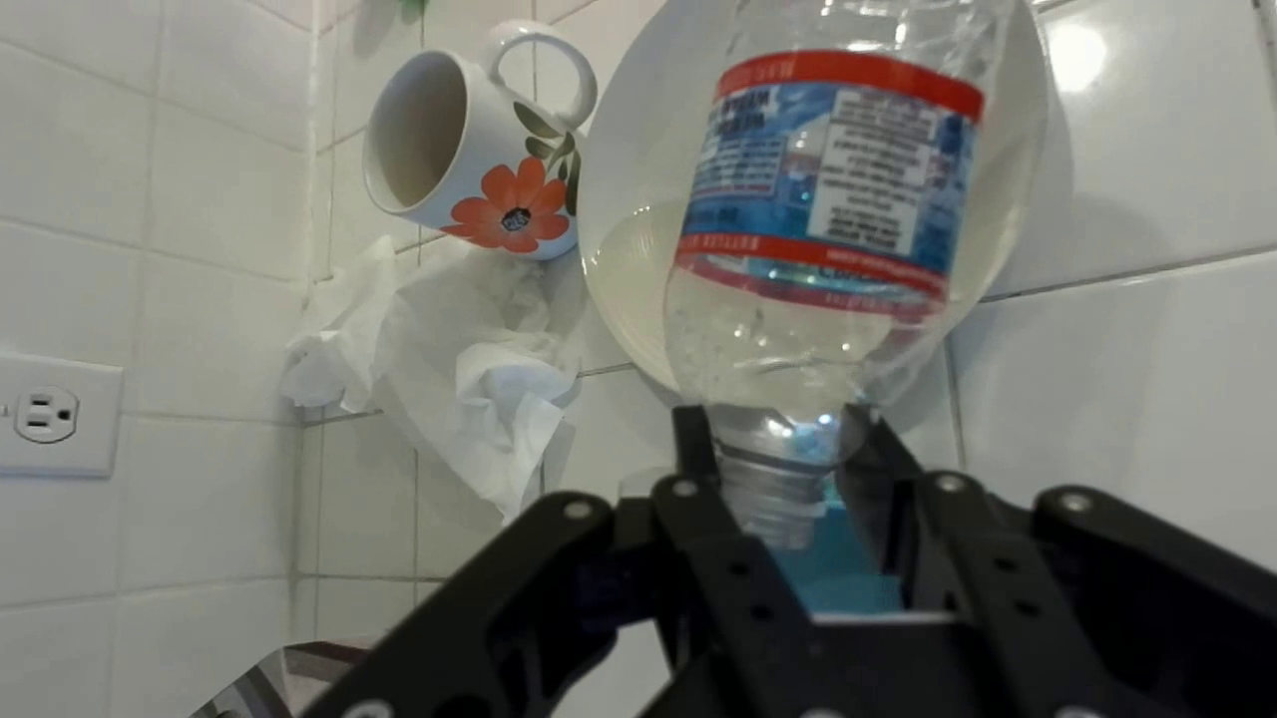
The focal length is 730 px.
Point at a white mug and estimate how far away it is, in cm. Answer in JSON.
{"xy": [472, 153], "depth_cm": 33.3}
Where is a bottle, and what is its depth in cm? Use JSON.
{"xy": [822, 220], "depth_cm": 13.7}
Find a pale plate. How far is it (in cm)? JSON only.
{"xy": [640, 153], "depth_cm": 37.7}
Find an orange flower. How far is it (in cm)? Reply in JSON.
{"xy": [512, 217], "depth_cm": 36.8}
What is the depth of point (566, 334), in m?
0.41
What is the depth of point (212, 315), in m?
0.51
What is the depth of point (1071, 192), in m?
0.27
